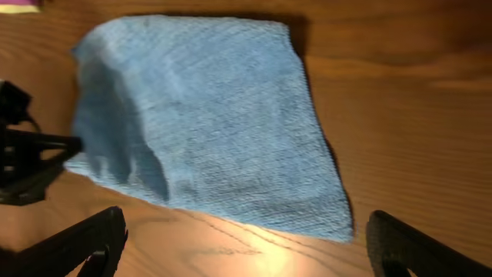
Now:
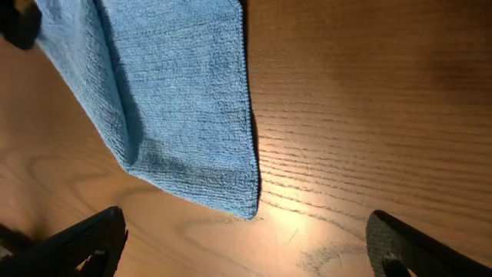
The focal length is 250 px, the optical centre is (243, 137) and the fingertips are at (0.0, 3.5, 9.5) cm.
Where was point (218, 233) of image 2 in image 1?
[219, 263]
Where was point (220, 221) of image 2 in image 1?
[223, 252]
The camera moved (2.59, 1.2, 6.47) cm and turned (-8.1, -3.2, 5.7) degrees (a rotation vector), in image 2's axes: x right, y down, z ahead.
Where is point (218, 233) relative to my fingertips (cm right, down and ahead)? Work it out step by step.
In image 1: (219, 263)
Lens distortion: small
Without the rotation = (219, 263) rotated by (8.1, 3.2, -5.7) degrees = (244, 222)
Parallax in x = 244 - 218 = 26 px
Pixels from centre = 244 - 243 = 1 px
Depth = (focal length * move right - pixels from centre * move ahead) / parallax = (250 * 2.59 - 1 * 6.47) / 26 = (647.5 - 6.47) / 26 = 641.03 / 26 = 24.7 cm
Right of the camera = (x - centre x) * depth / focal length = (218 - 243) * 24.7 / 250 = -2.5 cm
Down from the camera = (y - centre y) * depth / focal length = (233 - 137) * 24.7 / 250 = 9.5 cm
From the fingertips = (right, down, depth) - fingertips = (-2.5, 9.5, 24.7) - (0.0, 3.5, 9.5) = (-2.5, 6.0, 15.2) cm
Between the fingers? no
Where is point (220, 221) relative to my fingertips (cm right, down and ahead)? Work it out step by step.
In image 1: (223, 252)
Lens distortion: small
Without the rotation = (223, 252) rotated by (8.1, 3.2, -5.7) degrees = (247, 212)
Parallax in x = 247 - 220 = 27 px
Pixels from centre = 247 - 243 = 4 px
Depth = (focal length * move right - pixels from centre * move ahead) / parallax = (250 * 2.59 - 4 * 6.47) / 27 = (647.5 - 25.88) / 27 = 621.62 / 27 = 23.0 cm
Right of the camera = (x - centre x) * depth / focal length = (220 - 243) * 23.0 / 250 = -2.1 cm
Down from the camera = (y - centre y) * depth / focal length = (221 - 137) * 23.0 / 250 = 7.7 cm
From the fingertips = (right, down, depth) - fingertips = (-2.1, 7.7, 23.0) - (0.0, 3.5, 9.5) = (-2.1, 4.2, 13.5) cm
Between the fingers? no
